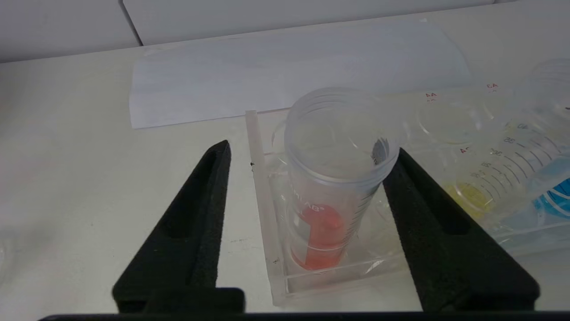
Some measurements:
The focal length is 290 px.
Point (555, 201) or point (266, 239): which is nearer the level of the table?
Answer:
point (266, 239)
